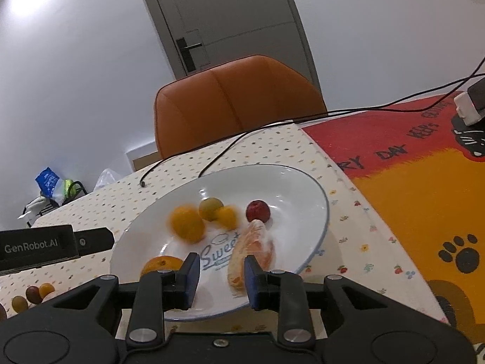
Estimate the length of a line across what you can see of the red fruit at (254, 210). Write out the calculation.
Real size ≈ 2.5 cm
Edge pixels: (245, 210), (270, 211)
Size in the image = √((270 - 245)² + (211 - 210)²) = 25 px
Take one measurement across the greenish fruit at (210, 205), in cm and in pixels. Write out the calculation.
Real size ≈ 2.5 cm
Edge pixels: (202, 217), (216, 198)
Size in the image = √((216 - 202)² + (217 - 198)²) = 24 px
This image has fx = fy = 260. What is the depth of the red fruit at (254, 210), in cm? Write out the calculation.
Distance = focal length · real size / size in the image = 260 · 2.5 / 25 = 26.0 cm
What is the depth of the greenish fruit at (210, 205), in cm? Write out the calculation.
Distance = focal length · real size / size in the image = 260 · 2.5 / 24 = 27.1 cm
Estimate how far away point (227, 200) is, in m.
0.307
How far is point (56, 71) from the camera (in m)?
1.459
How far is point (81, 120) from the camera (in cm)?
165.2
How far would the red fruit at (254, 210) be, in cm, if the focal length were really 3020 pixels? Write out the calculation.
Distance = focal length · real size / size in the image = 3020 · 2.5 / 25 = 302.0 cm
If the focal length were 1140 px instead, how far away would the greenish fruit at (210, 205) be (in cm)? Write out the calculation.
Distance = focal length · real size / size in the image = 1140 · 2.5 / 24 = 118.8 cm
